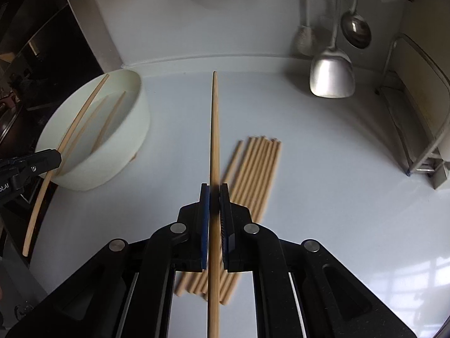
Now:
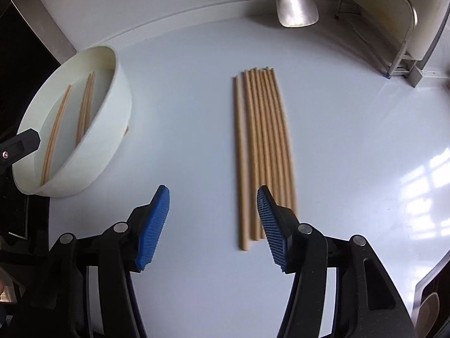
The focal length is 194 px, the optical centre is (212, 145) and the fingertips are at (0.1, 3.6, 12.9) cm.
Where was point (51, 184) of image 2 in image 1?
[61, 177]
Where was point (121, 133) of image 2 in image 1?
[130, 155]
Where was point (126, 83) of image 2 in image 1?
[147, 110]
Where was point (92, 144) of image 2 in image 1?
[105, 155]
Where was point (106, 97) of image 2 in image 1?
[125, 117]
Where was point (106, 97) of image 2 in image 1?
[126, 117]
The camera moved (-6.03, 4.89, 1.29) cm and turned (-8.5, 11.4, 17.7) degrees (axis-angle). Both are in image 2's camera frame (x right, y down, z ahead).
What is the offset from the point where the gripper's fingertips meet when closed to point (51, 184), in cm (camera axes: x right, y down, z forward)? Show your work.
Match in image 1: (61, 177)
Lens distortion: too large to triangulate
Estimated depth ≈ 17.2 cm
Right of the camera ≈ -19.8 cm
Down from the camera ≈ 4.9 cm
Offset = (right, down, depth) − fingertips = (-19.8, 4.9, 17.2) − (0.1, 3.6, 12.9) = (-19.9, 1.3, 4.3) cm
If I closed now, would that point be between the fingertips? no
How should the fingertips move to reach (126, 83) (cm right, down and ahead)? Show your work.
Match in image 1: (147, 110)
Lens distortion: too large to triangulate
Estimated depth ≈ 26.8 cm
Right of the camera ≈ -13.3 cm
Down from the camera ≈ -9.6 cm
Offset = (right, down, depth) − fingertips = (-13.3, -9.6, 26.8) − (0.1, 3.6, 12.9) = (-13.4, -13.2, 13.9) cm
If I closed now, would that point be between the fingertips? no
